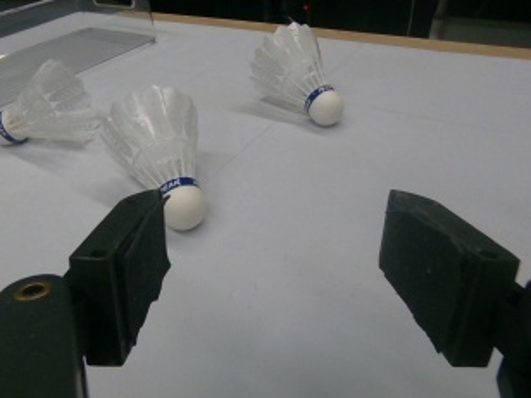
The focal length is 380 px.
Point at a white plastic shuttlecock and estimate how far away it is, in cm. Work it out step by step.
Pixel: (287, 66)
Opposite edges: (262, 93), (321, 69)
Size in the image = sqrt((321 - 262)^2 + (93 - 69)^2) = 64 px
Real size: about 5.2 cm
Depth = focal length * real size / size in the image = 380 * 5.2 / 64 = 30.9 cm
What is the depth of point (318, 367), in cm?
14.3
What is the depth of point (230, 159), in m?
0.258
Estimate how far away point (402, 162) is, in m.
0.241
